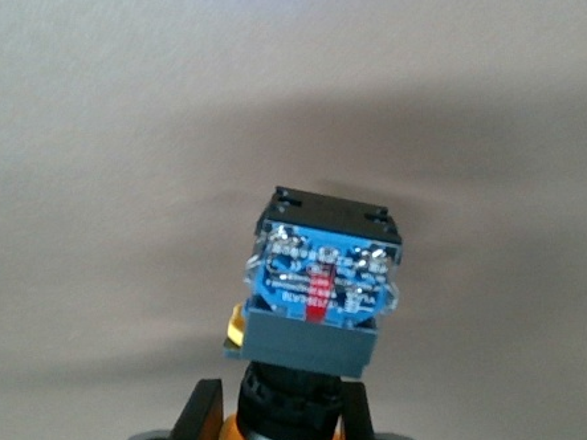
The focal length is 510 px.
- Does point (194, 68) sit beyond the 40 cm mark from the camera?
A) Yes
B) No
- B
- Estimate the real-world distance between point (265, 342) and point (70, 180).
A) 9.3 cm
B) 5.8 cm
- A
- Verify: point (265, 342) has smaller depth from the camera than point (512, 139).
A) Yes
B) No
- A
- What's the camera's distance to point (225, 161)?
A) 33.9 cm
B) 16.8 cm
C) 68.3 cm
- B
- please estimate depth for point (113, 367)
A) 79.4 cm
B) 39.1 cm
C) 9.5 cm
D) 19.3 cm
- D
